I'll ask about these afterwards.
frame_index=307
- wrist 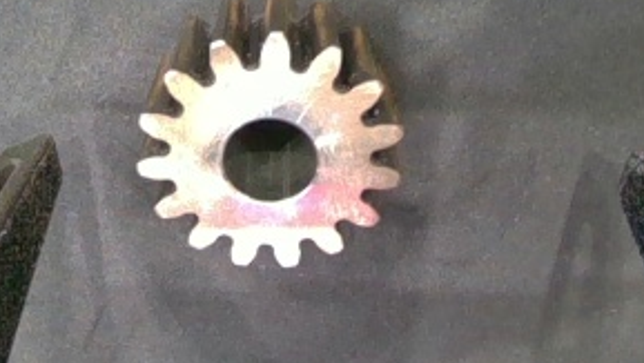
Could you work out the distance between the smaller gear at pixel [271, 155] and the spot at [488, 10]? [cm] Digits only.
4.7
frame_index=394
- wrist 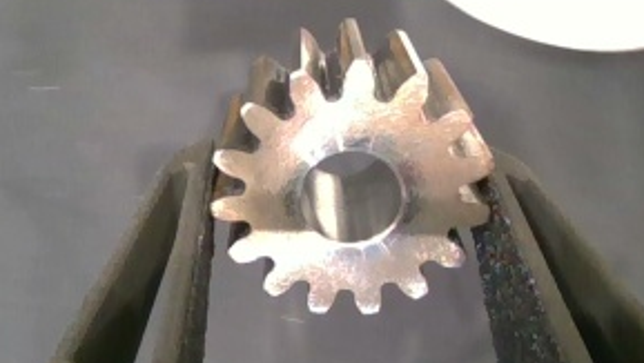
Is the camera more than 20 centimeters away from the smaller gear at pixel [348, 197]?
No.
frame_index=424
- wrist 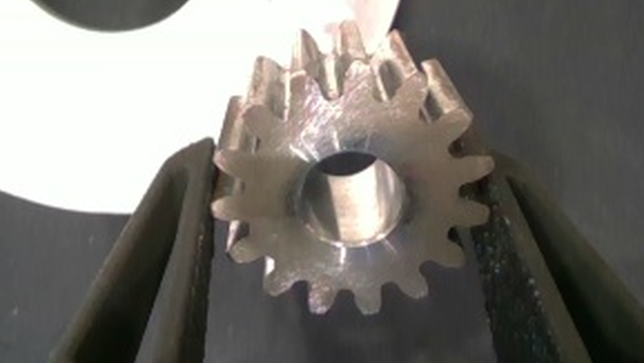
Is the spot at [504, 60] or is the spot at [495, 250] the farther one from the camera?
spot at [504, 60]
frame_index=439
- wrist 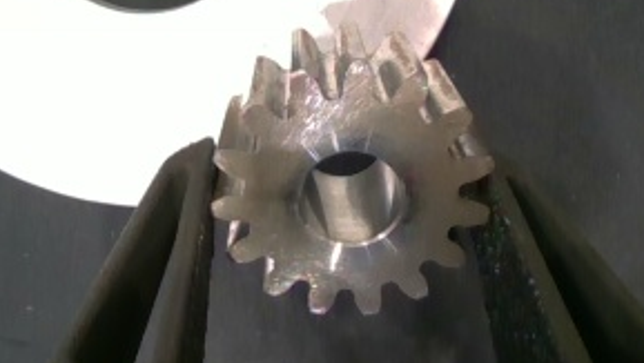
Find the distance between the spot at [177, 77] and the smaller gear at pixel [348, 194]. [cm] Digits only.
5.6
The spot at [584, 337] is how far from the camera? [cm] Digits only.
9.5
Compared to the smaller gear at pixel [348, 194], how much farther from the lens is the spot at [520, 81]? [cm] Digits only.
4.9
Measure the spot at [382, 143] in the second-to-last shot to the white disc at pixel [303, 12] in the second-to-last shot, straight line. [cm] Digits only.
7.3
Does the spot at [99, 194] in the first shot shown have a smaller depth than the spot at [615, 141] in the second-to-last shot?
Yes.
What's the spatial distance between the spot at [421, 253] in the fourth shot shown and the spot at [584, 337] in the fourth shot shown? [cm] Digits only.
2.7
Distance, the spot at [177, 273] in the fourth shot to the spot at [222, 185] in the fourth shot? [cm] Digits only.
2.2
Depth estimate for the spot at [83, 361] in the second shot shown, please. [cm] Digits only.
7.8
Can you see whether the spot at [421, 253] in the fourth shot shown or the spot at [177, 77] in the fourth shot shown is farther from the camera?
spot at [177, 77] in the fourth shot shown
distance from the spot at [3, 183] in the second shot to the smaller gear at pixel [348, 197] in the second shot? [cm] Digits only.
14.3
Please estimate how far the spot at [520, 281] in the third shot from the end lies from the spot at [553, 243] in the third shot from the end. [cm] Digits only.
1.0
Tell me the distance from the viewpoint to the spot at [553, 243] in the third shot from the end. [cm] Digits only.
10.3
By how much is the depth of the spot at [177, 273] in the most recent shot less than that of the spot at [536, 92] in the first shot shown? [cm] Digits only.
4.5
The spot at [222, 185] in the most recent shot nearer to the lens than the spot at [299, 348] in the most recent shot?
Yes.
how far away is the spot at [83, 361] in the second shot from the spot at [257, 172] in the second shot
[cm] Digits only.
3.7
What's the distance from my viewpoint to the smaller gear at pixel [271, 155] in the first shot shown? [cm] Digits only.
12.1
